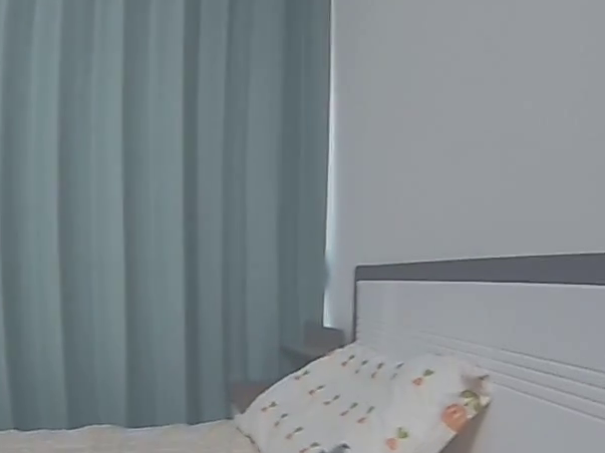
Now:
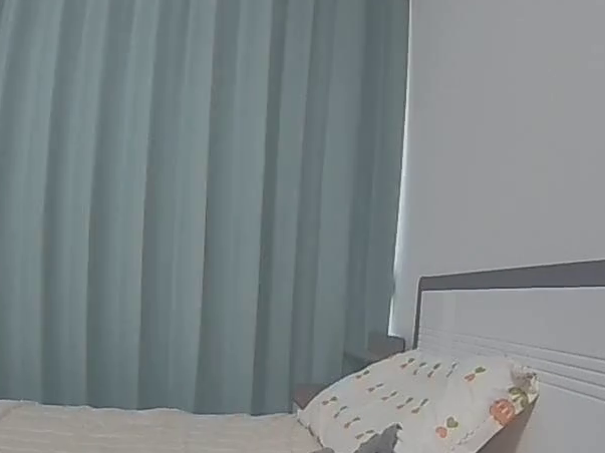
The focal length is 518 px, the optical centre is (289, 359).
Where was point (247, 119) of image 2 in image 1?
[162, 107]
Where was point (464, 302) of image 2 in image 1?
[406, 293]
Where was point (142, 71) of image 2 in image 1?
[48, 62]
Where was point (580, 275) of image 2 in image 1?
[531, 269]
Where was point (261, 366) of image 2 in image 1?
[194, 367]
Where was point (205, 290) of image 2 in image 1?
[129, 293]
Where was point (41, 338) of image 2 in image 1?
out of view
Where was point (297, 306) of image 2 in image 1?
[228, 302]
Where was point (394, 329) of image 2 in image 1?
[331, 320]
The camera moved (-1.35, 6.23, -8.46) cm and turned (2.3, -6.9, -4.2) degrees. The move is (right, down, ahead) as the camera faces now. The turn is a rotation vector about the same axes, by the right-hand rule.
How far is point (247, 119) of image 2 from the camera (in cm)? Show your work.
Same point in image 1: (162, 107)
Lens distortion: too large to triangulate
Depth ≈ 177.8 cm
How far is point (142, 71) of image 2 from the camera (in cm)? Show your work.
Same point in image 1: (48, 62)
Lens distortion: too large to triangulate
Depth ≈ 168.8 cm
